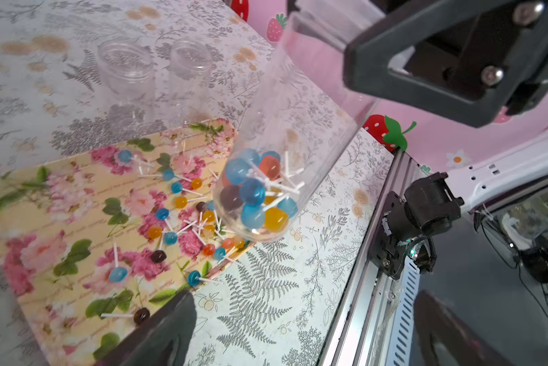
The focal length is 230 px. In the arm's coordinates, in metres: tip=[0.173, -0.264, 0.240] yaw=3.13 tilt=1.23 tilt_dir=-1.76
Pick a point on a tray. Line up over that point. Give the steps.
Tray: pixel (76, 225)
Going straight down, the gripper lands at: (218, 351)
Gap right in the image ≈ -0.178 m
Gap up in the image ≈ 0.099 m
Image right, in the arm's axes = (cos(yaw), sin(yaw)) = (cos(3.13), sin(3.13)) = (-1.000, 0.012)
Image up, in the arm's axes = (-sin(yaw), cos(yaw)) = (-0.012, -1.000)
Move = gap right × image right + gap up × image up = -0.178 × (-1.000, 0.012) + 0.099 × (-0.012, -1.000) = (0.177, -0.101) m
Target = tip + move = (0.173, -0.264) + (0.177, -0.101) = (0.350, -0.365) m
Length of the move = √(0.177² + (-0.101)²) = 0.204 m
Already lined up (within 0.02 m)? 0.204 ≥ 0.02, so no
